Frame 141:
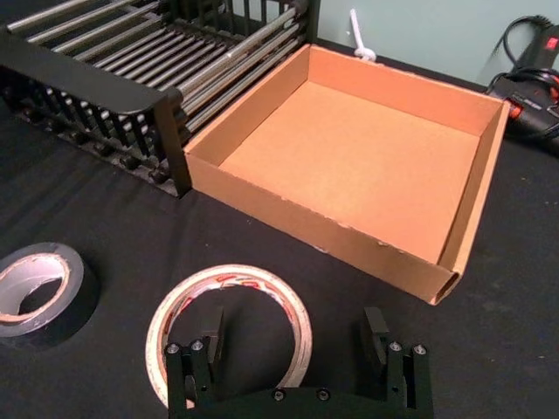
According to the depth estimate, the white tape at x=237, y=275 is 0.224 metres from the camera.
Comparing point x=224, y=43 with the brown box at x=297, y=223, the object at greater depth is point x=224, y=43.
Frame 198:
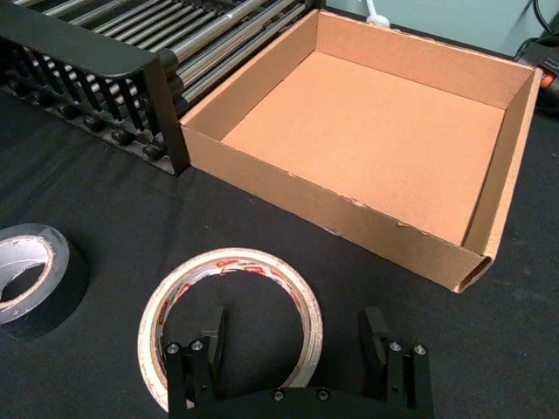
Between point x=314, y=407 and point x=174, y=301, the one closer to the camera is point x=314, y=407.
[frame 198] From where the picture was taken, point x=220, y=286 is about 0.199 metres away.
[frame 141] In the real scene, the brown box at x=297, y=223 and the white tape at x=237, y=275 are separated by 0.053 metres, point to point.
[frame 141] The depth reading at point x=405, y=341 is 0.203 metres.
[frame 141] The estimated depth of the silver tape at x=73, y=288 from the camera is 0.197 metres.
